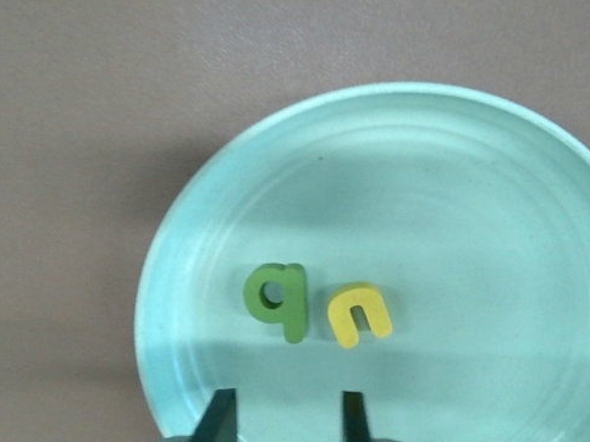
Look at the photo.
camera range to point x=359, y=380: 20 cm
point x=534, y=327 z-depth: 19 cm
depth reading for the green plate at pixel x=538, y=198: 17 cm
